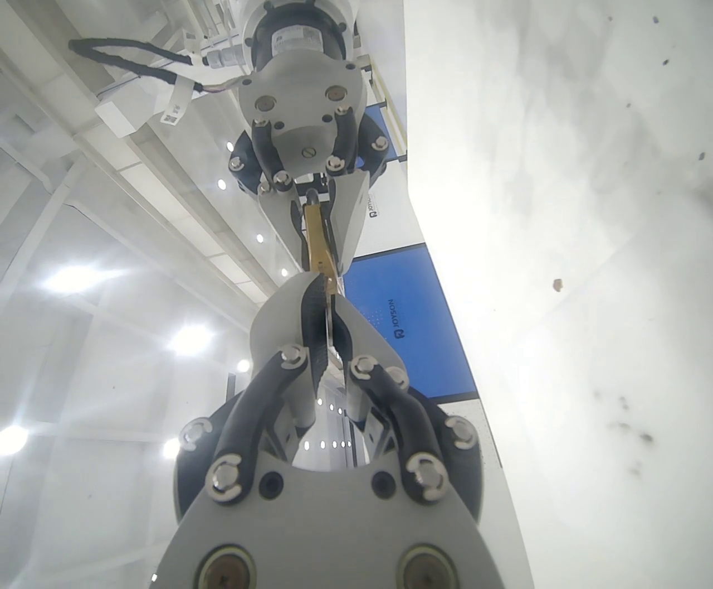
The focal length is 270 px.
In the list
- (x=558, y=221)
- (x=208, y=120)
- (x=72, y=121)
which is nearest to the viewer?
(x=558, y=221)

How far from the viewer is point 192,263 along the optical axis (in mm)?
4372

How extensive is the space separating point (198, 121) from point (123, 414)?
4.640 m

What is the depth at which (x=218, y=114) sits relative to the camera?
186.48 inches

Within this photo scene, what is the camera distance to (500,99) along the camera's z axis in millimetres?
251

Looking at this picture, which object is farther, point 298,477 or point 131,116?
point 131,116

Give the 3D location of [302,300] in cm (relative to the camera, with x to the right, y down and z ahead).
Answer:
(-1.4, 0.1, 11.2)

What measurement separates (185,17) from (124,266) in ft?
12.848

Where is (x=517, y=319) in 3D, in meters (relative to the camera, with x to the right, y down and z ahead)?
(0.213, 0.026, 0.308)

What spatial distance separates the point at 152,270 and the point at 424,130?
14.076 feet

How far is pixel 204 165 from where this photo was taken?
4.514 m

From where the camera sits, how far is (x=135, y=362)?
3394 millimetres

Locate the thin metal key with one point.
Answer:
(331, 317)

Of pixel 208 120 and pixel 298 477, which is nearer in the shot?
pixel 298 477

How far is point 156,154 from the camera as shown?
12.362ft

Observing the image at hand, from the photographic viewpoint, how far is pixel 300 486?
0.194 ft

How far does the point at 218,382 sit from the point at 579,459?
202.64 inches

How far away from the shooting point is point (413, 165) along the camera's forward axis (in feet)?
2.191
